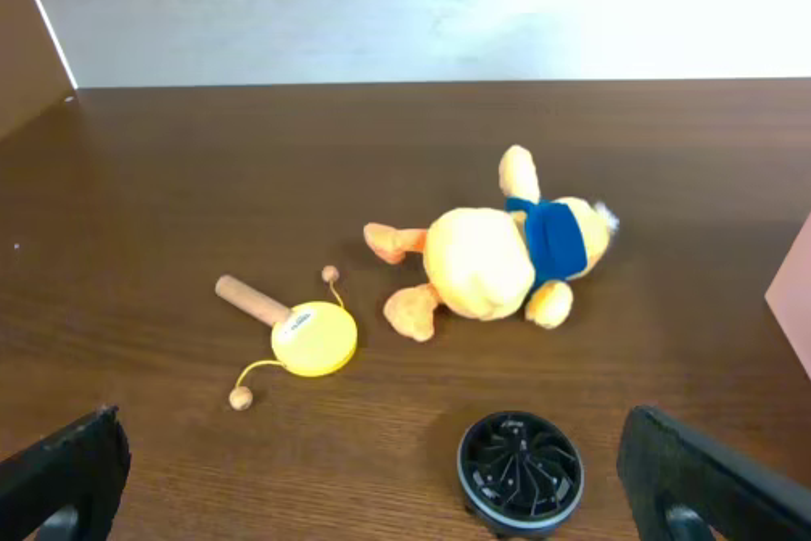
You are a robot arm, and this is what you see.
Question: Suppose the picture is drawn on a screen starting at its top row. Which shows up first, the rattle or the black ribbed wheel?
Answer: the rattle

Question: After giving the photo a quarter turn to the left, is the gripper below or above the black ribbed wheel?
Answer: below

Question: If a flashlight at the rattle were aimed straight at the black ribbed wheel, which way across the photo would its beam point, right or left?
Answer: right

